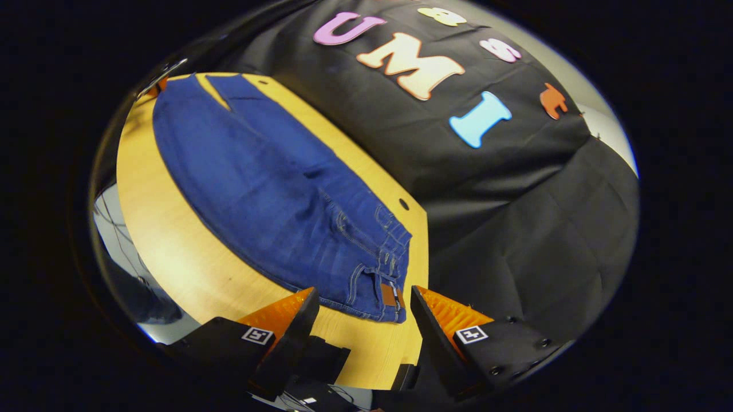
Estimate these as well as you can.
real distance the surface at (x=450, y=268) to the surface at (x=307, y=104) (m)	1.192
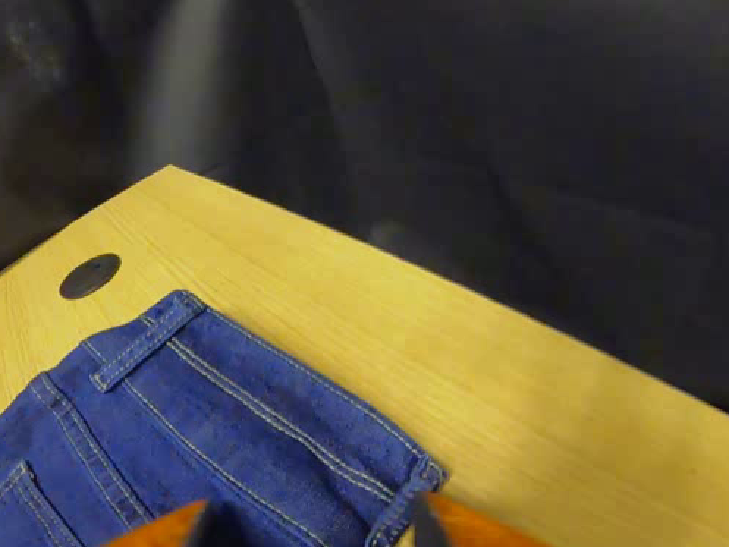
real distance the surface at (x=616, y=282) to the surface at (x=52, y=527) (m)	0.690
